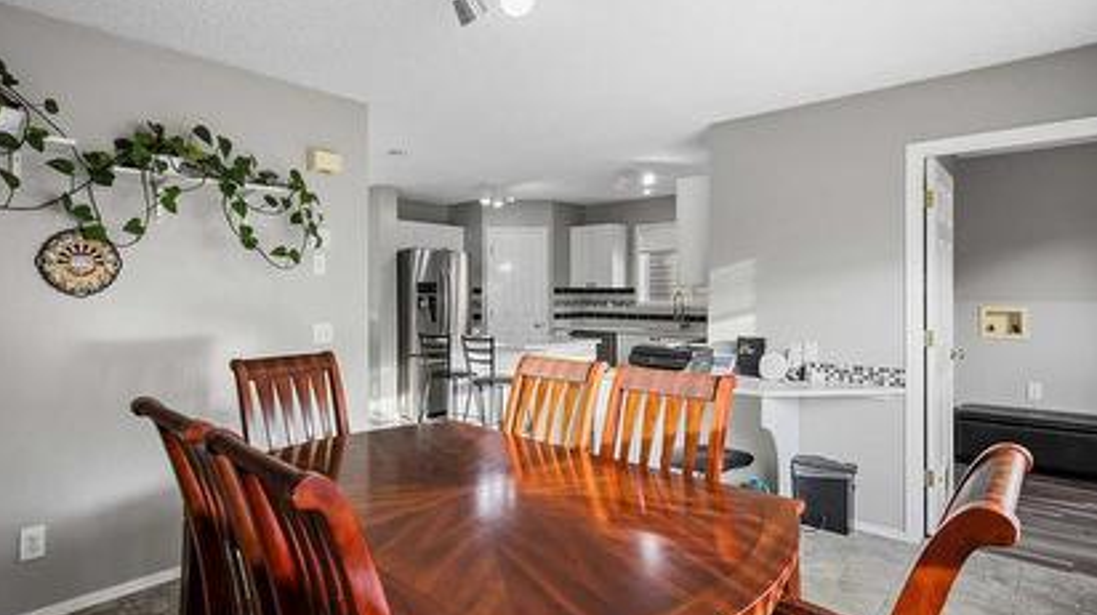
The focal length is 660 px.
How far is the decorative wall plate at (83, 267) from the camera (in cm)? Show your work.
Edges: (34, 262), (123, 262)
True span ~ 34.5 cm
Span in the image = 123 - 34 = 89 px
Distance = focal length * true span / span in the image = 660 * 34.5 / 89 = 255.8 cm
